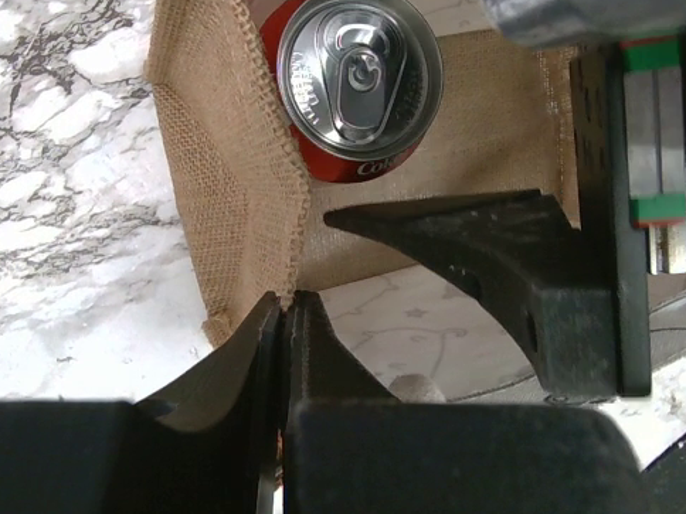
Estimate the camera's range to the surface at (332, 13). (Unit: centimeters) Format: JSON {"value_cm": 16.2}
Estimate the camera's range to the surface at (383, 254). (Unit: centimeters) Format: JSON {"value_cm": 29.1}
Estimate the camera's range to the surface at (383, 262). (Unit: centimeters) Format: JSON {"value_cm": 29.2}
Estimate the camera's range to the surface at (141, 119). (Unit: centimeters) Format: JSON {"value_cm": 25.6}
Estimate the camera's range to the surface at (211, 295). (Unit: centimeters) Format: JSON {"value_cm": 24.3}
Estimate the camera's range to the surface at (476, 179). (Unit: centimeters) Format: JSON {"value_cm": 30.7}
